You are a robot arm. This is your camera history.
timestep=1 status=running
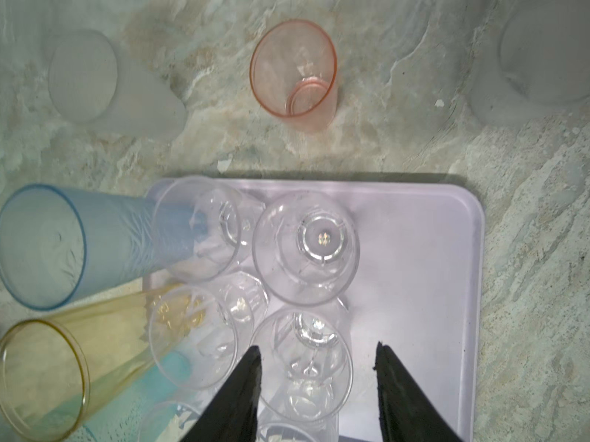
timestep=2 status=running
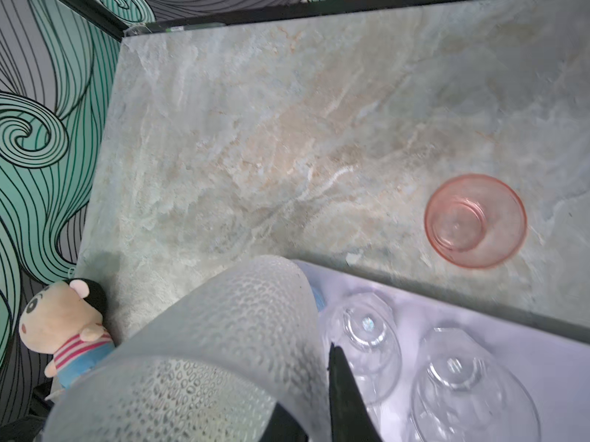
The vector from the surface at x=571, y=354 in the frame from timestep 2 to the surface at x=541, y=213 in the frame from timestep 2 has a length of 12.8 centimetres.
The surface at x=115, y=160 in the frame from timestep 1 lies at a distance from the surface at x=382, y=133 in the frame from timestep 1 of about 34.4 centimetres.
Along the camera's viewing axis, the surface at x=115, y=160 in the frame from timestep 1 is 35.2 centimetres out.
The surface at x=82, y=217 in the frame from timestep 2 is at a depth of 59.5 centimetres.
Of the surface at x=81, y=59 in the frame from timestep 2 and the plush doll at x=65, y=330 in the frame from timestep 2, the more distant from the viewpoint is the surface at x=81, y=59 in the frame from timestep 2.
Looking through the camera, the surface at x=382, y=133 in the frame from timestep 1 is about 25.5 centimetres away.
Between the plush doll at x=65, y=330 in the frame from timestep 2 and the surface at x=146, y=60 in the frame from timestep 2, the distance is 46.8 centimetres.
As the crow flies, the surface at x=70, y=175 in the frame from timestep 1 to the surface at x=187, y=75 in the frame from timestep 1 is 21.6 centimetres.
